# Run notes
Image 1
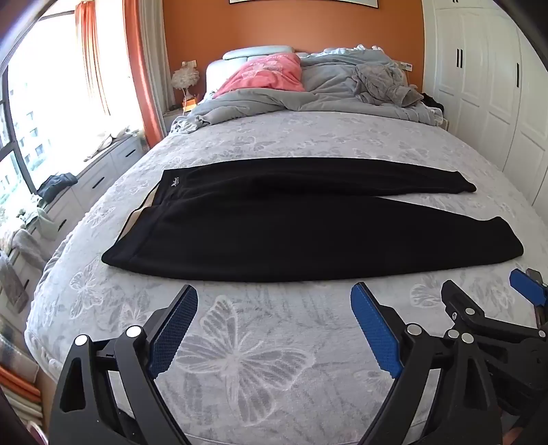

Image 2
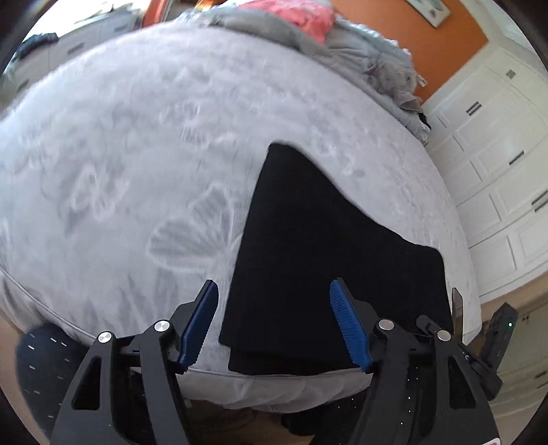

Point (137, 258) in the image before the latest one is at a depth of 30.6 centimeters.
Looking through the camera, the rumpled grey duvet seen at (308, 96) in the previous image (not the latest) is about 105.6 centimeters away.
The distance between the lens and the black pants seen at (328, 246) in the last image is 24.8 centimeters.
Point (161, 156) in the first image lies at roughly 68.7 centimeters from the camera.
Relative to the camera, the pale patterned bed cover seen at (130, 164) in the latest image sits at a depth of 18.8 centimeters.
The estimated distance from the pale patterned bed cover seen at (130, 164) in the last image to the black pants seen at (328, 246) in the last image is 25.1 centimeters.
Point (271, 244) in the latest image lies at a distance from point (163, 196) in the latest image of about 12.2 centimeters.
